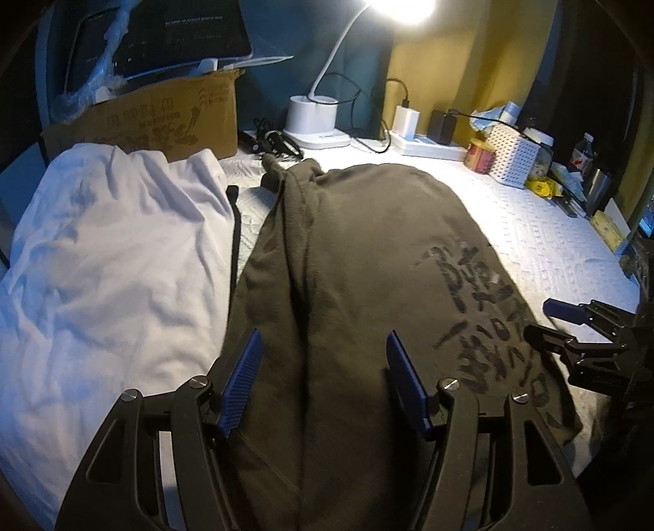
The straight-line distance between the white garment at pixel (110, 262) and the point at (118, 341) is 0.062 metres.
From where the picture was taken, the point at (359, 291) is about 0.154 metres away.
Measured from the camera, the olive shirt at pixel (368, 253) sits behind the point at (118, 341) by 0.074 metres.
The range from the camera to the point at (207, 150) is 0.214 metres.
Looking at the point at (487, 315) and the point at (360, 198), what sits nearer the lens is the point at (487, 315).
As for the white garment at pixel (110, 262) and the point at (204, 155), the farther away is the point at (204, 155).
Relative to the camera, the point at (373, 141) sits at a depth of 0.423 metres.
